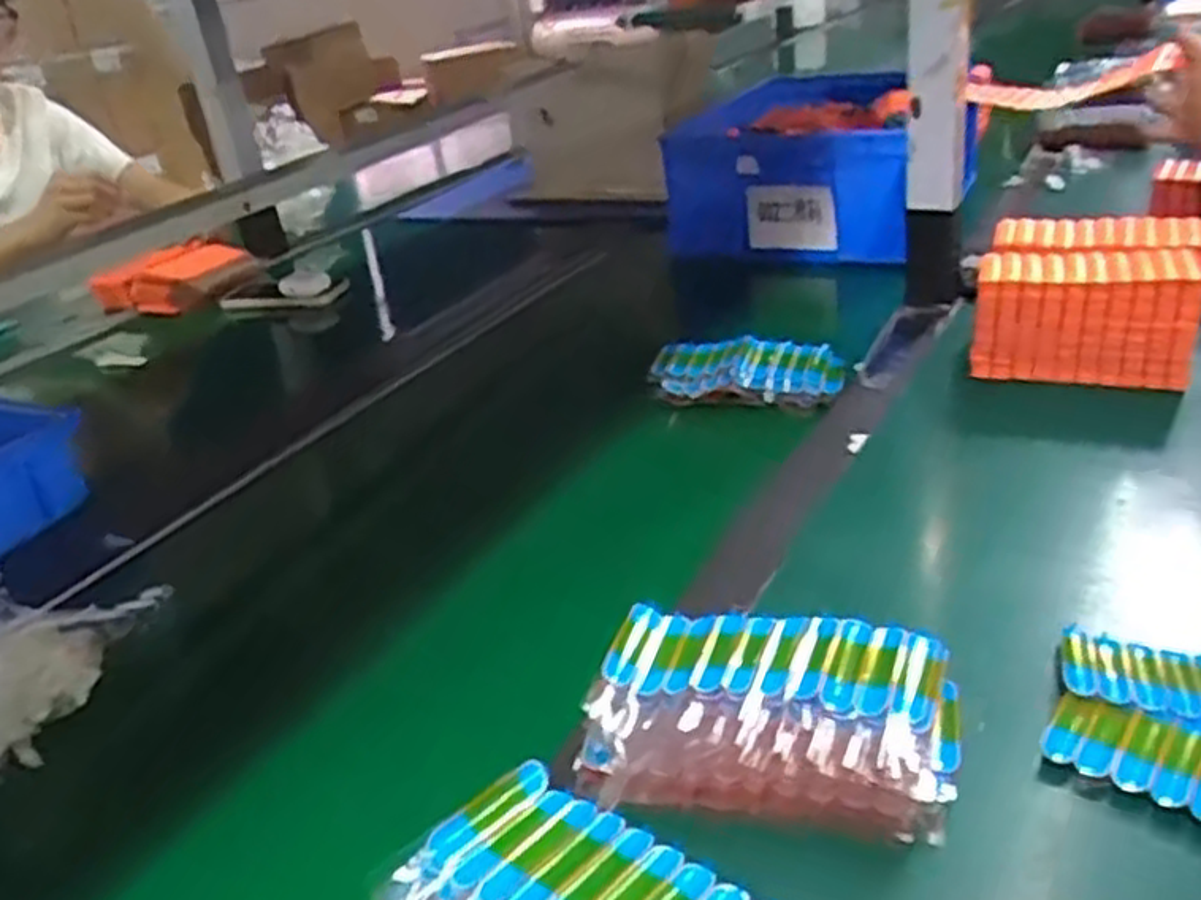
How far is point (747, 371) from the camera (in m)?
0.83
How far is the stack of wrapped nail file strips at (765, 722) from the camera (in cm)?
47.5
